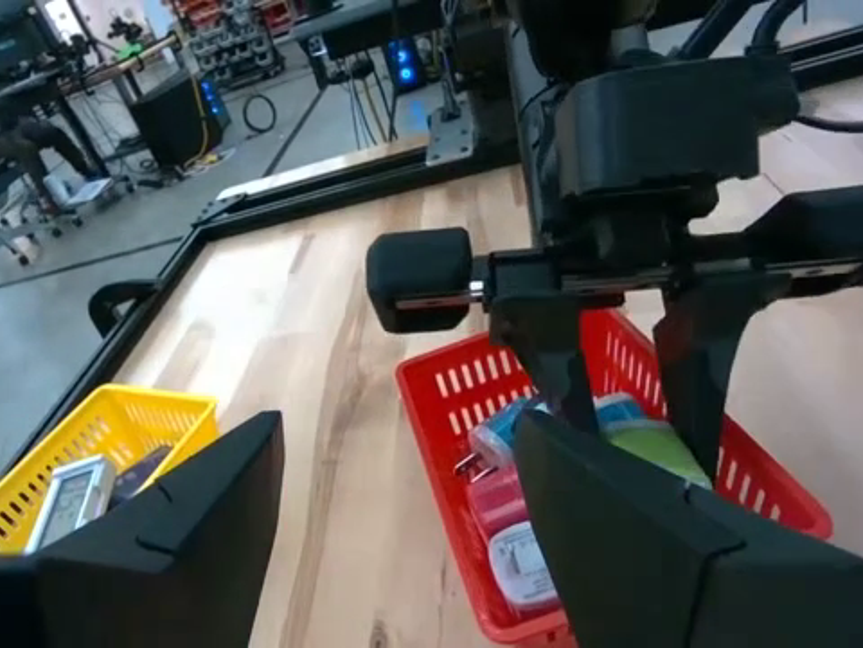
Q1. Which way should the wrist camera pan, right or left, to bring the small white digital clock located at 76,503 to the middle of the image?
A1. Left.

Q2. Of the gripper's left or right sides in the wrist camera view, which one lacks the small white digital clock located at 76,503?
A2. Right.

